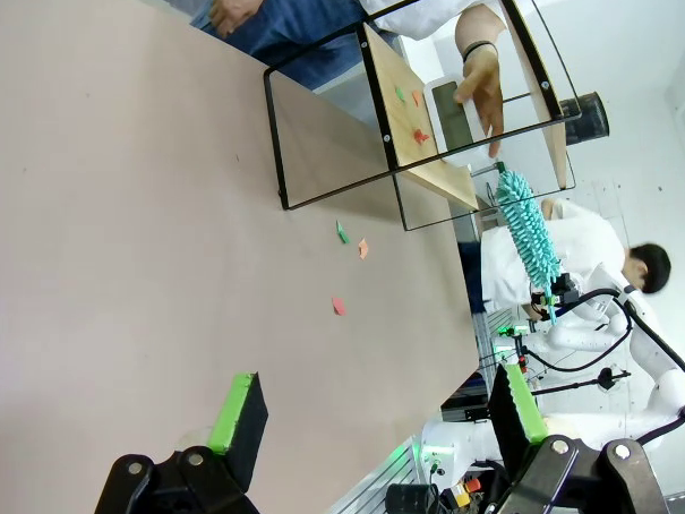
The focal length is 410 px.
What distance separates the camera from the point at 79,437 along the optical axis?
0.231 meters

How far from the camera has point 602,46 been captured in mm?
2096

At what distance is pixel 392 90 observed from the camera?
0.473 metres

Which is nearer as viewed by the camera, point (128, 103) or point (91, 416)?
point (91, 416)

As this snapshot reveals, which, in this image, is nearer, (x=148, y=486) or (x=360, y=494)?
(x=148, y=486)

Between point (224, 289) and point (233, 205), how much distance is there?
95 mm

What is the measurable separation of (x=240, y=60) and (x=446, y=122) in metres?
0.320

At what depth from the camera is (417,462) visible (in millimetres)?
941

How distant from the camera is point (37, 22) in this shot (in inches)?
9.71

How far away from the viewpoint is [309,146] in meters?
0.597

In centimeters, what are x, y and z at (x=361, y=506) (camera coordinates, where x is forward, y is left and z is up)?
(72.6, -3.8, -50.6)

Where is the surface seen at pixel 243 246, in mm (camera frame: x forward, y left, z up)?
(434, 106, 12)

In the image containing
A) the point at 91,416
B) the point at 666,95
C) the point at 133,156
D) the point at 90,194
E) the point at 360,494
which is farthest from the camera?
the point at 666,95

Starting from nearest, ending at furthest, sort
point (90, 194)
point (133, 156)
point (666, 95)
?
1. point (90, 194)
2. point (133, 156)
3. point (666, 95)

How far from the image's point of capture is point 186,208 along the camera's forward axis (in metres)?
0.376

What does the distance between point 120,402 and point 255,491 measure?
0.562ft

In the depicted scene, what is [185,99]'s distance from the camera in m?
0.399

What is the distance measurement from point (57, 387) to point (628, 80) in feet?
12.032

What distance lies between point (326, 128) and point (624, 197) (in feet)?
10.938

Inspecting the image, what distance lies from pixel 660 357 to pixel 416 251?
67.5 cm

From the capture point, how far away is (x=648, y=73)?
7.651 feet

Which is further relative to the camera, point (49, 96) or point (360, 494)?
point (360, 494)

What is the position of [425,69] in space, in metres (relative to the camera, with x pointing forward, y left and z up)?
(1.454, -0.317, 0.726)
